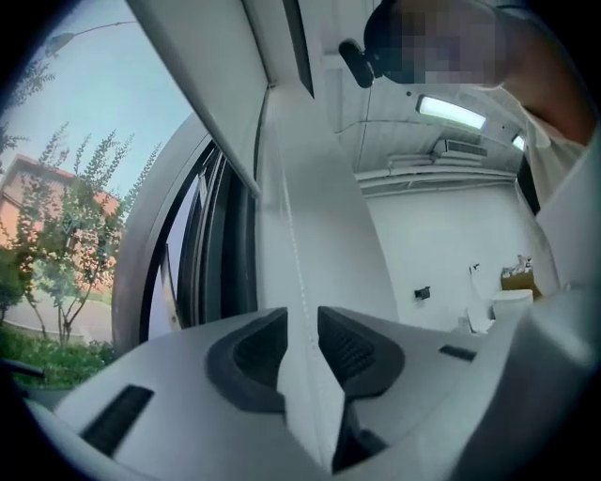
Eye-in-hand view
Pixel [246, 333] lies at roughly 6.0 cm from the camera.
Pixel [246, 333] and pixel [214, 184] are 26.8 cm apart.
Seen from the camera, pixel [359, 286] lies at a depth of 21.0 cm.
